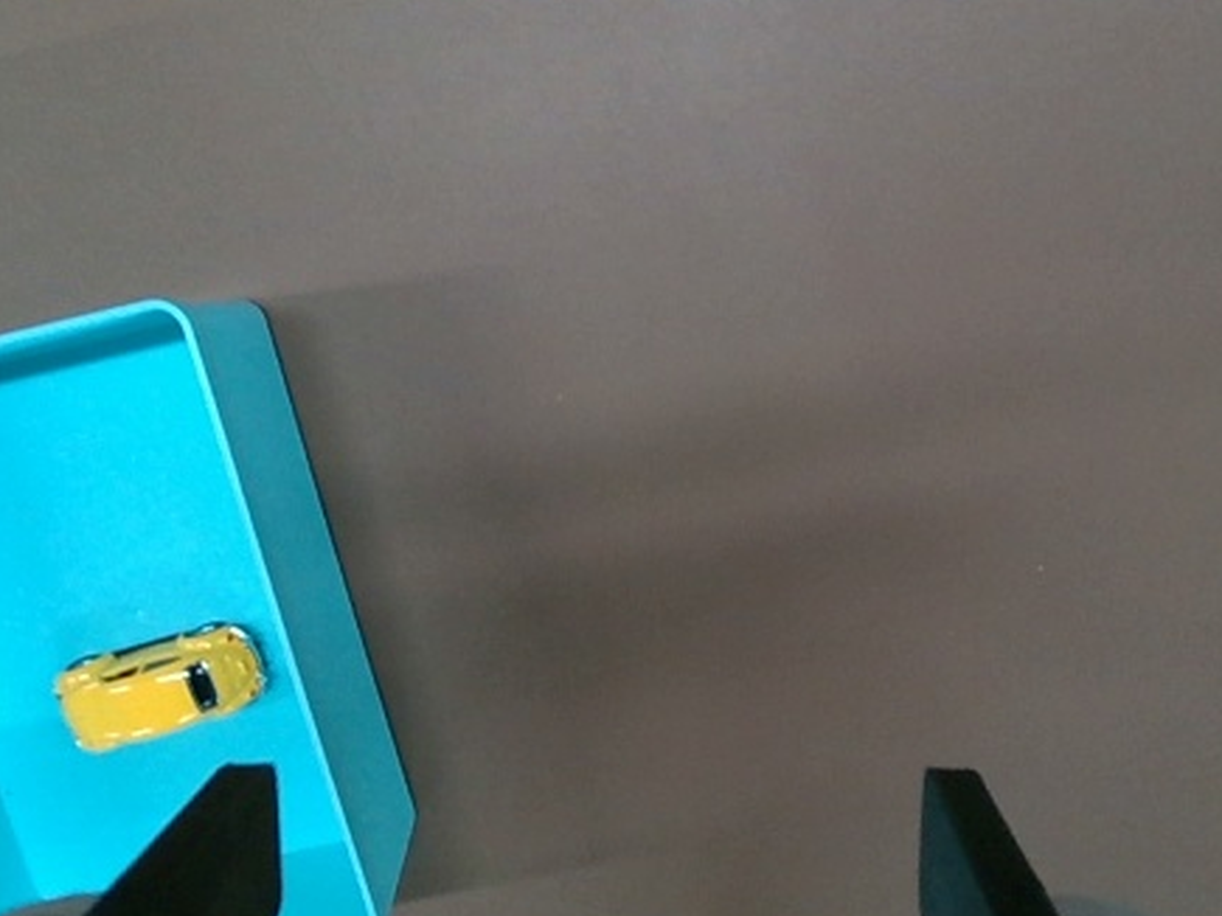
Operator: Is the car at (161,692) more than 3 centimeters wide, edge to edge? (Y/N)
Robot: Y
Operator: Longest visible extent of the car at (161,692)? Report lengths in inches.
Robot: 4.0 inches
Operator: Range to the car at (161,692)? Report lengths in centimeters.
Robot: 54.6 centimeters
